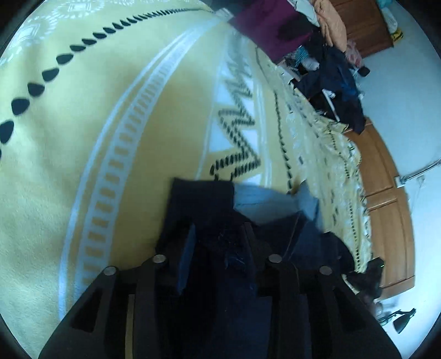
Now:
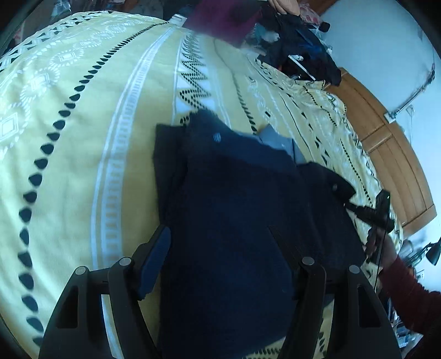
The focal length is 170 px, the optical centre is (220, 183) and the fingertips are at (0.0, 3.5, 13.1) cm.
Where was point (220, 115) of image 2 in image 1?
[262, 159]
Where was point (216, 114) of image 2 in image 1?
[258, 158]
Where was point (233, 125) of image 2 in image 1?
[273, 178]
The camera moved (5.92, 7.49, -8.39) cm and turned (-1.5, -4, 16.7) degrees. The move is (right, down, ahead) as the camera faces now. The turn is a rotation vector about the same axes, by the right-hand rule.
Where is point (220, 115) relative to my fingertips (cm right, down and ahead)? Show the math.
Same point in image 1: (262, 159)
Lens distortion: small
Without the rotation = (262, 159) rotated by (1.5, 4, -16.7) degrees = (265, 141)
Parallax in x = 265 − 220 = 45 px
Pixels from centre = 265 − 220 = 45 px
Depth = (focal length × move right − pixels from centre × move ahead) / parallax = (170 × 5.92 − 45 × (-8.39)) / 45 = (1006.4 − (-377.55)) / 45 = 1383.95 / 45 = 30.8 cm
Right of the camera ≈ 0.0 cm
Down from the camera ≈ -13.2 cm
Offset = (right, down, depth) − fingertips = (0.0, -13.2, 30.8) − (0.0, 3.5, 13.1) = (0.0, -16.7, 17.7) cm
Between the fingers? no
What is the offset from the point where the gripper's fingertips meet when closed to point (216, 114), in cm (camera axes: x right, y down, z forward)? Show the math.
Same point in image 1: (258, 158)
Lens distortion: small
Without the rotation = (258, 158) rotated by (1.5, 4, -16.7) degrees = (261, 141)
Parallax in x = 261 − 216 = 45 px
Pixels from centre = 261 − 220 = 41 px
Depth = (focal length × move right − pixels from centre × move ahead) / parallax = (170 × 5.92 − 41 × (-8.39)) / 45 = (1006.4 − (-343.99)) / 45 = 1350.39 / 45 = 30.0 cm
Right of the camera ≈ -0.7 cm
Down from the camera ≈ -12.9 cm
Offset = (right, down, depth) − fingertips = (-0.7, -12.9, 30.0) − (0.0, 3.5, 13.1) = (-0.7, -16.4, 16.9) cm
Between the fingers? no
